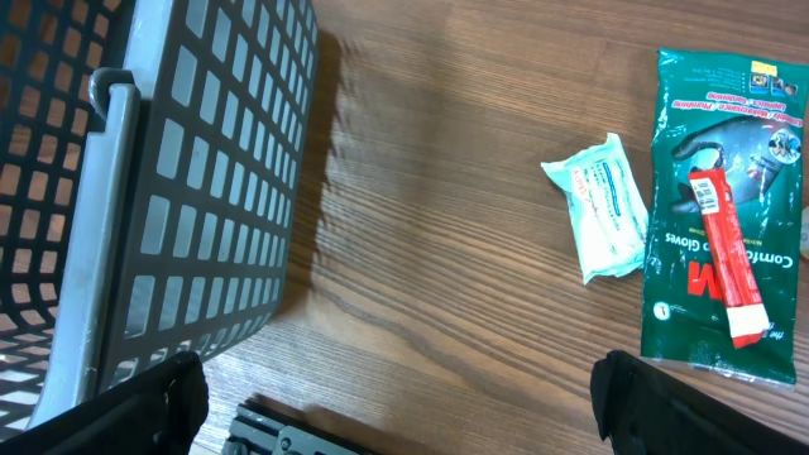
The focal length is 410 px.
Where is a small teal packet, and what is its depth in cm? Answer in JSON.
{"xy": [594, 178], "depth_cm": 36.3}
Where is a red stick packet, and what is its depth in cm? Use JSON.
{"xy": [748, 320], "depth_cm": 34.4}
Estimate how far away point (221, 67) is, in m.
0.22
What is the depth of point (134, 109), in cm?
16.2
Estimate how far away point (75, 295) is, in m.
0.16
